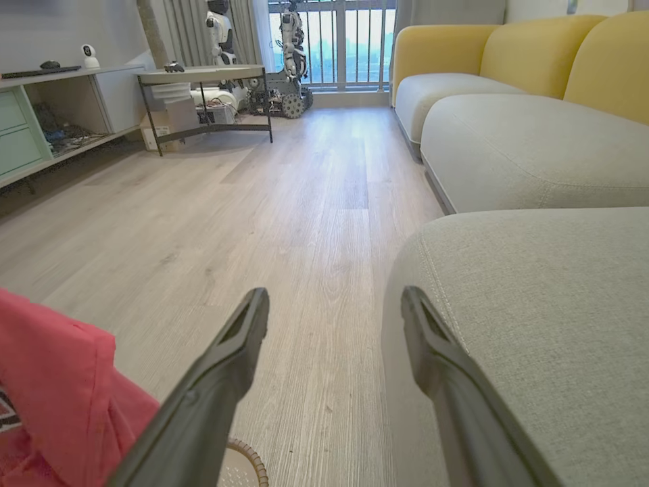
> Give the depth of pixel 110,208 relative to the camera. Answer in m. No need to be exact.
About 1.5 metres.
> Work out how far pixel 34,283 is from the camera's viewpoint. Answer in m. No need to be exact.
It's roughly 1.0 metres from the lens.
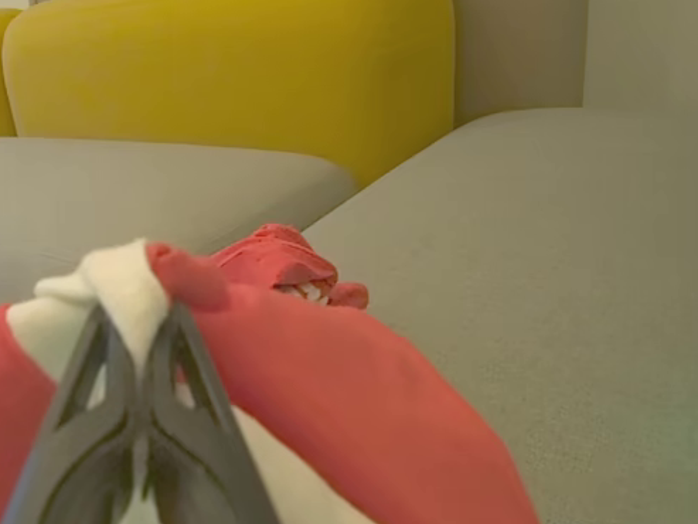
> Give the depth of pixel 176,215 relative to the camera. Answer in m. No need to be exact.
About 1.0 metres.
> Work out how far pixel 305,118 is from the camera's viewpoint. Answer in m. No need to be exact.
It's roughly 1.3 metres from the lens.
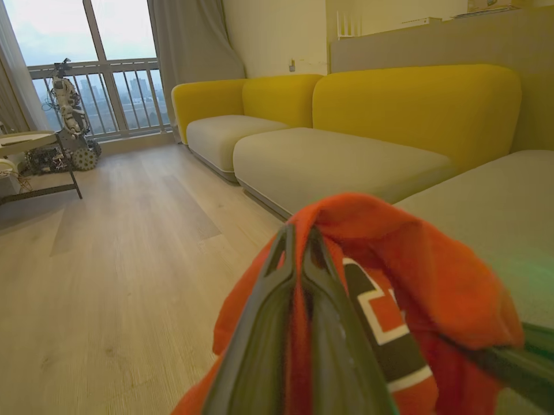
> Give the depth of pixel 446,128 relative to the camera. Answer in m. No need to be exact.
About 1.1 metres.
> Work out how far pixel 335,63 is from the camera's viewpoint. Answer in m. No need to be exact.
It's roughly 2.0 metres from the lens.
